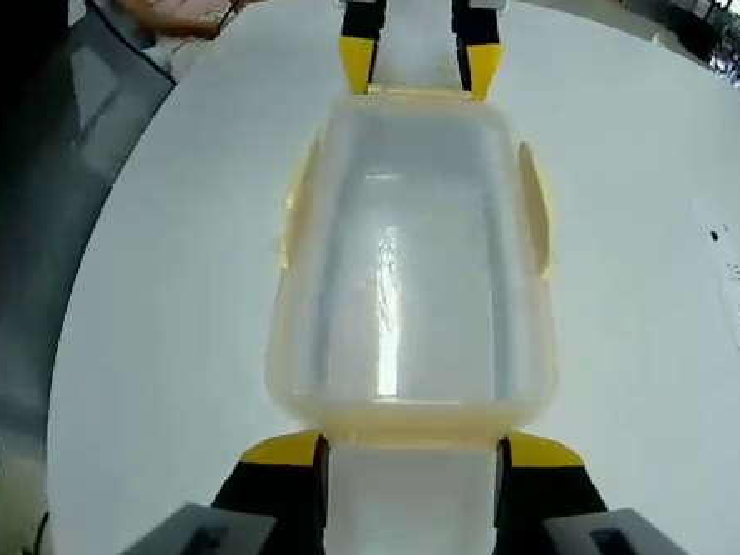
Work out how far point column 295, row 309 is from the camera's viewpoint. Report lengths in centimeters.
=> around 18.8 centimeters
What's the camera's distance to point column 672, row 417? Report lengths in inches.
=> around 6.0 inches
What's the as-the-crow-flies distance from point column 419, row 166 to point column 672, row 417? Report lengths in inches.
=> around 9.7 inches
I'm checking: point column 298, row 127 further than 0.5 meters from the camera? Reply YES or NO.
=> NO
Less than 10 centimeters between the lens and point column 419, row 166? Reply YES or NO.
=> NO
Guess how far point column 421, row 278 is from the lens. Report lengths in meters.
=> around 0.190 meters
